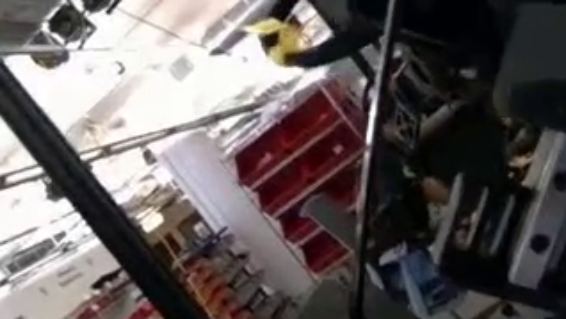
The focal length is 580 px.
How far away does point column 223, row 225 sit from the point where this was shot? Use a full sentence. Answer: Point column 223, row 225 lies at roughly 202.8 inches from the camera.
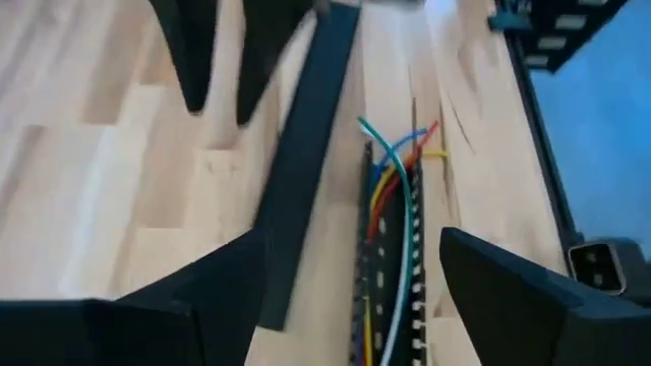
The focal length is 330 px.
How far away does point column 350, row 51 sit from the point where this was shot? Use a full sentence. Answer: Point column 350, row 51 lies at roughly 15.5 inches from the camera.
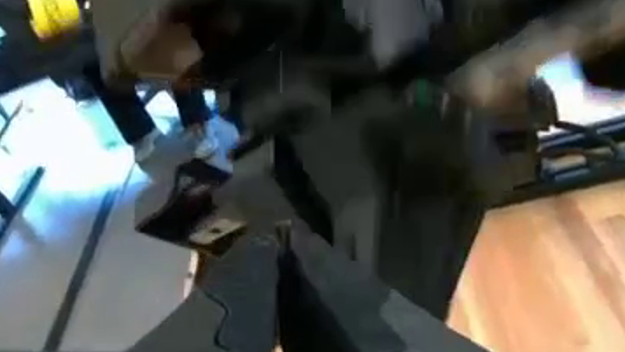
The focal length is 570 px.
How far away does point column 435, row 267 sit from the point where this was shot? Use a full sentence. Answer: Point column 435, row 267 lies at roughly 6.4 inches from the camera.
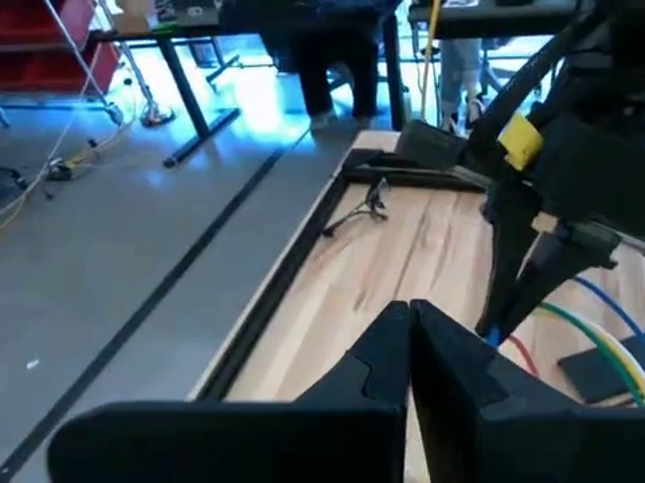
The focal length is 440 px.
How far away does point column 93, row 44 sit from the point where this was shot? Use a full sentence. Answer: Point column 93, row 44 lies at roughly 131.8 inches from the camera.
